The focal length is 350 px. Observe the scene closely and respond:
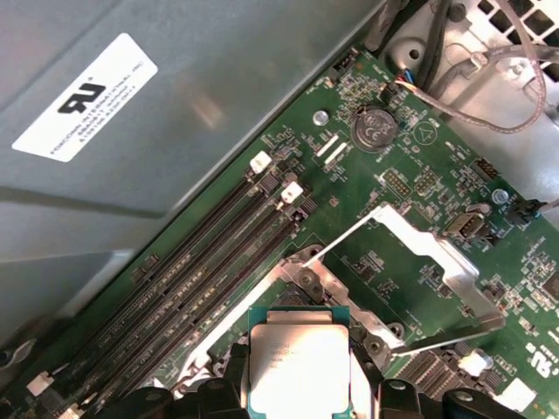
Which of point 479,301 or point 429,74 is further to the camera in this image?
point 429,74

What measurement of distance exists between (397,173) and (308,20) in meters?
0.089

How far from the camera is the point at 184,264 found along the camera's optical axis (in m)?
0.174

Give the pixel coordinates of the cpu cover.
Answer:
[456,264]

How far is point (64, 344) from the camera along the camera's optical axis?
0.173 metres

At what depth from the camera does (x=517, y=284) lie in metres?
0.175

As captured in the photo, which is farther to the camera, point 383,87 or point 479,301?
point 383,87

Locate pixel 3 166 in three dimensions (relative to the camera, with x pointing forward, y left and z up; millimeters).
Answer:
(64, 52, 9)

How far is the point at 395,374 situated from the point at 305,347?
0.189ft

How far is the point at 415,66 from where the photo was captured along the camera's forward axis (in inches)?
7.64

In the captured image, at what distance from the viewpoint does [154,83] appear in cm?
8.1

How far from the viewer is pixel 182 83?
0.091 metres

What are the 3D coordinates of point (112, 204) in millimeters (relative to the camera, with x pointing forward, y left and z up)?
(113, 55, 3)

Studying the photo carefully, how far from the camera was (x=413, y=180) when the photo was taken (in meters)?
0.178

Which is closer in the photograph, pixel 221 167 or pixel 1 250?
pixel 1 250

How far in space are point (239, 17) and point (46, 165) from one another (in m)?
0.058

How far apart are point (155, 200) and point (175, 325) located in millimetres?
68

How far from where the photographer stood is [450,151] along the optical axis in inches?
7.05
